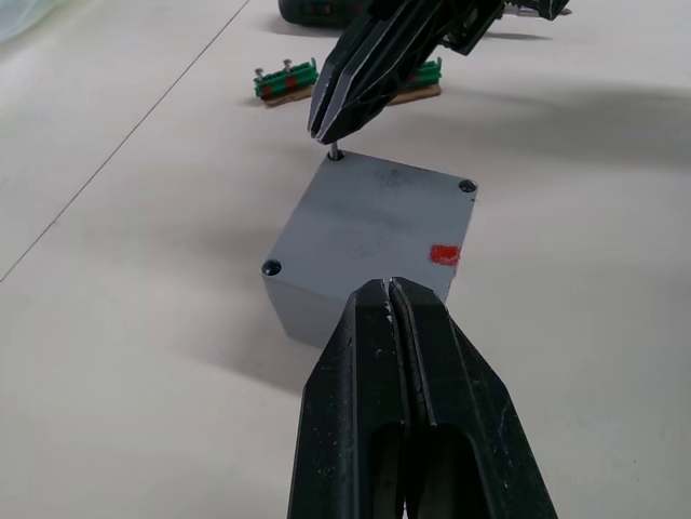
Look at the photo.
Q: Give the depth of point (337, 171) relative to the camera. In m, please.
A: 0.199 meters
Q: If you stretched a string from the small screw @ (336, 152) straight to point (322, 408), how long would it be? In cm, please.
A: 15.6 centimeters
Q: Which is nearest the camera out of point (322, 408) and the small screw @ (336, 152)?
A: point (322, 408)
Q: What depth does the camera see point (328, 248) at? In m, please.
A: 0.179 meters
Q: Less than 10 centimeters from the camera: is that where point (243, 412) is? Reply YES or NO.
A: NO
